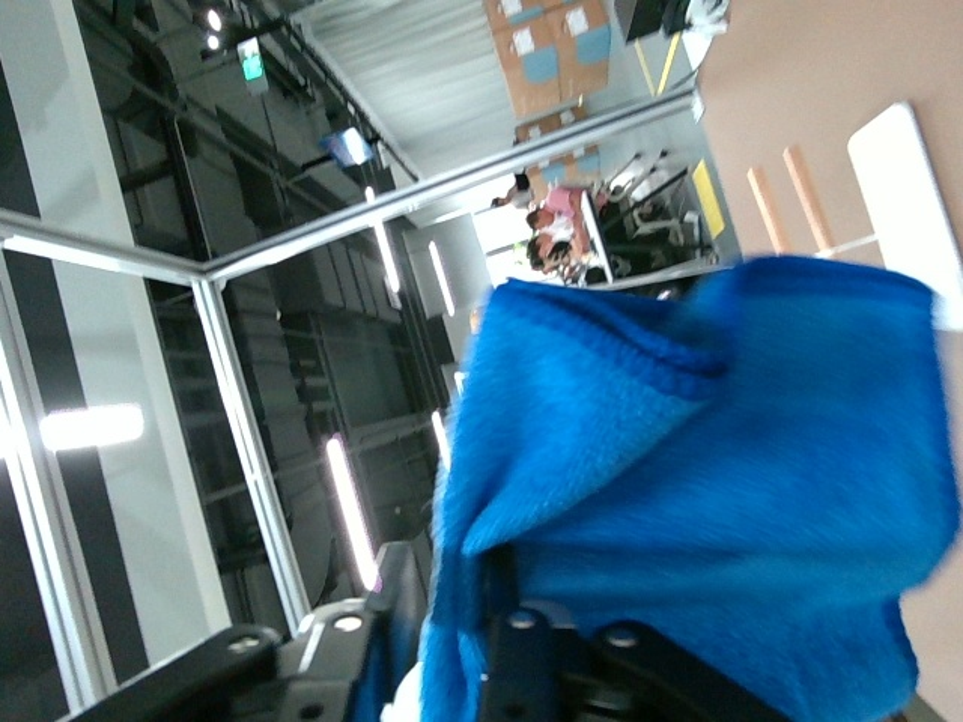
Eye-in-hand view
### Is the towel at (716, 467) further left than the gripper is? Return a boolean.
False

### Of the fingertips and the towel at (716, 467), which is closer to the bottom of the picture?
The fingertips

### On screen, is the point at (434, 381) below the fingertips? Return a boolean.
False

